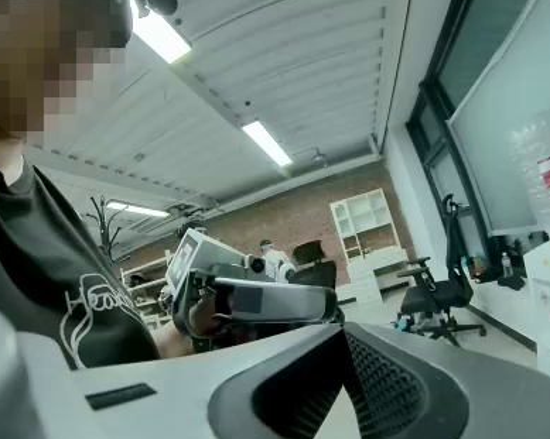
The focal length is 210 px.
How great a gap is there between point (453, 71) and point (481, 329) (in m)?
2.42

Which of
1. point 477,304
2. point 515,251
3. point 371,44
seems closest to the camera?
point 515,251

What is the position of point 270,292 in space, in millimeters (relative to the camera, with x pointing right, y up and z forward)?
(-4, -52, 151)

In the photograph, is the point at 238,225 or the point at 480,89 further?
the point at 238,225

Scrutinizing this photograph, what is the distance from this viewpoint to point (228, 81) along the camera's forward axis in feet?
6.47

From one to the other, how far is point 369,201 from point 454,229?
100.02 inches

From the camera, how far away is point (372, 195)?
360.8 cm

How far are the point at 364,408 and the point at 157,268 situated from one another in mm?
5727

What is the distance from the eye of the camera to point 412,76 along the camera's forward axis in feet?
5.67

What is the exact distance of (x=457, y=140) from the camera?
61.00 inches

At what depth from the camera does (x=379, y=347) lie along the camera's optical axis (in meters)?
0.07

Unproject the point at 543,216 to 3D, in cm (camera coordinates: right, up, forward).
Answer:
(89.2, 0.8, 35.5)

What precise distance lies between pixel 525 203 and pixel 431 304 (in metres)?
1.07

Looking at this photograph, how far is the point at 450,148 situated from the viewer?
1.63 metres

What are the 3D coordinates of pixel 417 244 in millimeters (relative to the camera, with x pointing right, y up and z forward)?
(2322, -442, 2976)

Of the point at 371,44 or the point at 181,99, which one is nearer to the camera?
the point at 371,44

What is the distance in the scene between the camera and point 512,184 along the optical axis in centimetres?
95.0

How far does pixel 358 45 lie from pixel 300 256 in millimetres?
2115

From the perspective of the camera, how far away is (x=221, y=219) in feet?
15.92

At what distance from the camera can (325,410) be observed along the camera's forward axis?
0.09 m

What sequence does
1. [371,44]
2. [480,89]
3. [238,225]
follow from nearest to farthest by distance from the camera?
[480,89] → [371,44] → [238,225]

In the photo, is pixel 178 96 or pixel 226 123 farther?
pixel 226 123

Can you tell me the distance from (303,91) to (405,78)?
1166 mm
